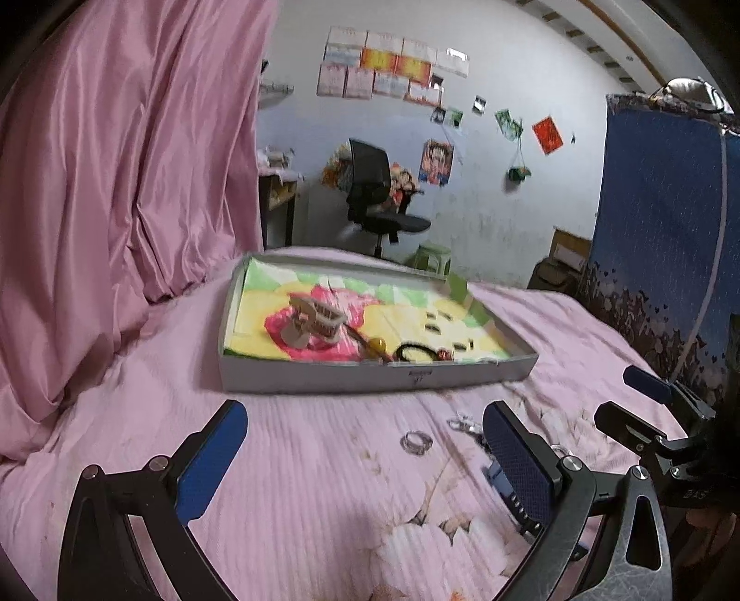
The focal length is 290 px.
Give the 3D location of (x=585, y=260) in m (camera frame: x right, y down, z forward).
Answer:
(1.259, -0.352, 1.244)

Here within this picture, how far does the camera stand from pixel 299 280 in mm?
399

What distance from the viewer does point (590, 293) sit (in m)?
1.14

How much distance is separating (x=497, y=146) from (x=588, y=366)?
2.30m

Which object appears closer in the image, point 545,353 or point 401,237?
point 545,353

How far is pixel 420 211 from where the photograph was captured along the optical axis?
2111 millimetres

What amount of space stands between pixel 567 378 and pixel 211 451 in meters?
0.42

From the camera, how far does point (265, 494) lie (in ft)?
0.41

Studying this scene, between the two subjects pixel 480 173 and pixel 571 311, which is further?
pixel 480 173

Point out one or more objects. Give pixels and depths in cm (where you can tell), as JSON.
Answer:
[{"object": "shallow grey tray", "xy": [324, 375], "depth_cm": 21.3}, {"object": "pink curtain", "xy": [116, 185]}, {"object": "yellow bead tie", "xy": [377, 345]}, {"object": "silver ring", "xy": [417, 442]}, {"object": "blue curtain", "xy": [666, 241]}, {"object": "black hair band", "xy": [416, 354]}]

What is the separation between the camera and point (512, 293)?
24.83 inches

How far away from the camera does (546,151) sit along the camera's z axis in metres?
1.90

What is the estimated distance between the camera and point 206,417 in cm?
16.9

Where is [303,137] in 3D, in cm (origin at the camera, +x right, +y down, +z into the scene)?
(-45.6, -135.0, 172.8)

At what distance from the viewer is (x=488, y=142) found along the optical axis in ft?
6.12

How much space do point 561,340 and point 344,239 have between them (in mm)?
1915

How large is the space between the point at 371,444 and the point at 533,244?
282.0 centimetres

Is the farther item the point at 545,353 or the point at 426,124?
the point at 426,124
